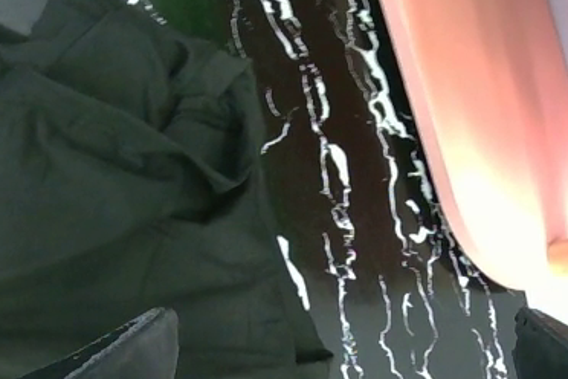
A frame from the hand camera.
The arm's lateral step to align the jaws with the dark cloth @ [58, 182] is 5 inches left.
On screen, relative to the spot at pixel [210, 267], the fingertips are lower.
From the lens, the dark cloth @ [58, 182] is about 11 inches away.
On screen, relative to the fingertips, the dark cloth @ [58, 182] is higher.
